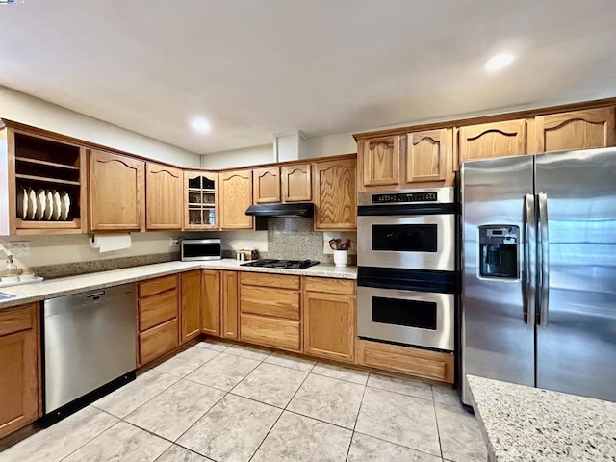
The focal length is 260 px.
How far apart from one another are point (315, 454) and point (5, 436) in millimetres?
1952

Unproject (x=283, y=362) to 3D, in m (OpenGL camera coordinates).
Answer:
(-0.25, -1.34, -2.70)

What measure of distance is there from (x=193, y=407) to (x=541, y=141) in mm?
3265

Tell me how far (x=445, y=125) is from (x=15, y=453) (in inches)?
146

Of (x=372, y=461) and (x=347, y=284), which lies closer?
(x=372, y=461)

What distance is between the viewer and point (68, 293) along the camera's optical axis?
1.95 metres

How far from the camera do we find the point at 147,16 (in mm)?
1457

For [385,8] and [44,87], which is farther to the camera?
[44,87]

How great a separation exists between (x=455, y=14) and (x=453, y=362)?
2406mm

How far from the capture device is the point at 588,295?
166cm

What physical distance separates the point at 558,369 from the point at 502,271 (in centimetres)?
69

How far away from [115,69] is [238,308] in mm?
2385

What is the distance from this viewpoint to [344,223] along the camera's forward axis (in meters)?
2.88

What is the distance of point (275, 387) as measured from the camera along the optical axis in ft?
7.44

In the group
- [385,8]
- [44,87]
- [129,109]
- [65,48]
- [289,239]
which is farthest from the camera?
[289,239]

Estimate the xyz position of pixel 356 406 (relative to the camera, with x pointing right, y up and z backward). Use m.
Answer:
(0.37, -1.34, -2.02)

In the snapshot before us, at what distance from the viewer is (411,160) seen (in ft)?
7.52

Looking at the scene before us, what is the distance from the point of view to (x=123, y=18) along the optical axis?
147cm

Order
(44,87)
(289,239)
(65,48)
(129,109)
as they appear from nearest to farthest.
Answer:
1. (65,48)
2. (44,87)
3. (129,109)
4. (289,239)

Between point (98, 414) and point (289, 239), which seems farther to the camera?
point (289, 239)

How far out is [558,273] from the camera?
1.72 m

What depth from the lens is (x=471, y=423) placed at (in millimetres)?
1834

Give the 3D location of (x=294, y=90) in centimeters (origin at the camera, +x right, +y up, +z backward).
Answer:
(-12, 121, -228)
